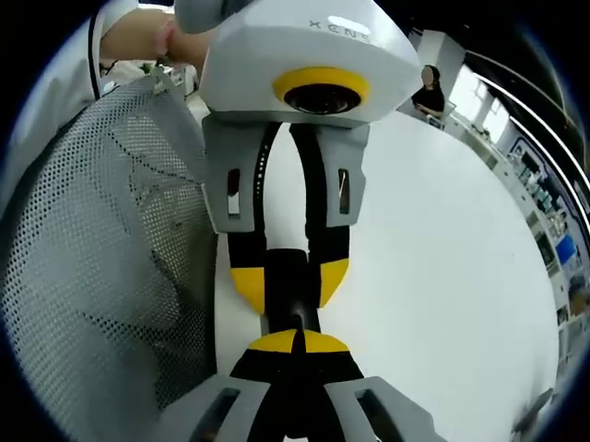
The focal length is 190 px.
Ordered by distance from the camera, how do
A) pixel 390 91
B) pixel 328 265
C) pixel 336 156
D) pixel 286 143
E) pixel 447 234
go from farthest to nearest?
pixel 286 143, pixel 447 234, pixel 328 265, pixel 336 156, pixel 390 91

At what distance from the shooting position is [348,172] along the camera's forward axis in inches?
4.23

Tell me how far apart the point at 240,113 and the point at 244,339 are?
0.485 ft

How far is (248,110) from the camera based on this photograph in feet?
0.21

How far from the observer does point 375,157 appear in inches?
12.26

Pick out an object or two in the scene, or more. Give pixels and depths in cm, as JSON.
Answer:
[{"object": "remote", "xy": [293, 290], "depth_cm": 14.8}]

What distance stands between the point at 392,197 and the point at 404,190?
41 mm

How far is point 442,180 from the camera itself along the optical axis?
1.056 ft

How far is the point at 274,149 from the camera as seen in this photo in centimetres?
27.8

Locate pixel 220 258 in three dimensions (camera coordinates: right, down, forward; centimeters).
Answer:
(-6.9, 2.2, 16.8)

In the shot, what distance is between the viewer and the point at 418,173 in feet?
1.03

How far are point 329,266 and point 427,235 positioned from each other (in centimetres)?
17.5

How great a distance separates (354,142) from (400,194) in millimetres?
204

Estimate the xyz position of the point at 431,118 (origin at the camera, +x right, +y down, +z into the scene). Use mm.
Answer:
(1322, -1139, 1292)

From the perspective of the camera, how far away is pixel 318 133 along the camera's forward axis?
93 mm

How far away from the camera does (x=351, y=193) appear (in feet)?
0.38

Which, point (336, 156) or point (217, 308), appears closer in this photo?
point (336, 156)

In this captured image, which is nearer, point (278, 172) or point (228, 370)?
point (228, 370)
